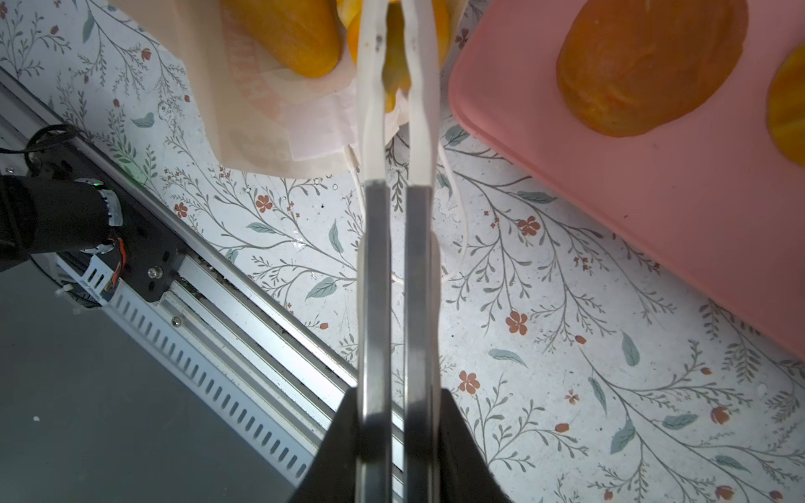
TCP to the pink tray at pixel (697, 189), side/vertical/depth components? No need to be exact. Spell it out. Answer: eight inches right; one inch up; five inches forward
